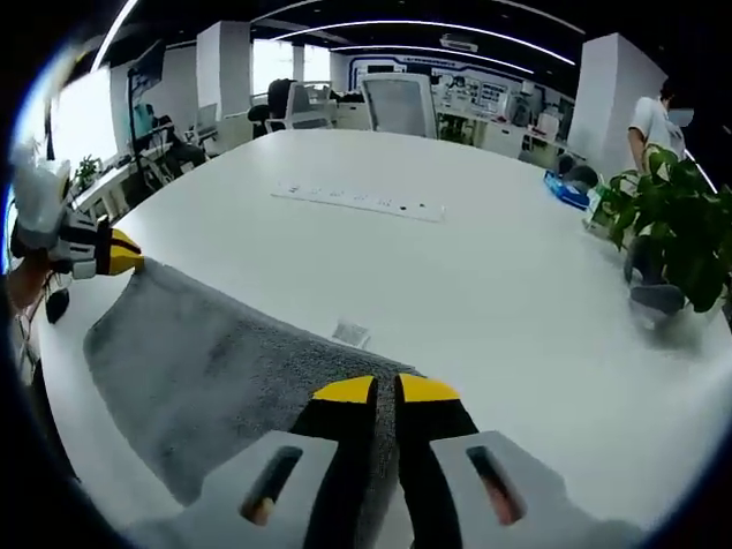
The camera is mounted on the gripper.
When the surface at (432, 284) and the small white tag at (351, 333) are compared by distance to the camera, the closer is the small white tag at (351, 333).
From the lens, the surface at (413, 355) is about 18.3 centimeters away.
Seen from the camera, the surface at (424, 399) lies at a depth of 8.1 centimeters.
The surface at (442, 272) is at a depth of 25.5 centimeters.
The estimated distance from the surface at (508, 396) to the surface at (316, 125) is 242.5 centimeters.
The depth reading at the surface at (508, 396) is 15.1 centimeters.
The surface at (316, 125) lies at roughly 196.1 centimeters from the camera.
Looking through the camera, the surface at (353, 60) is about 488.7 centimeters away.
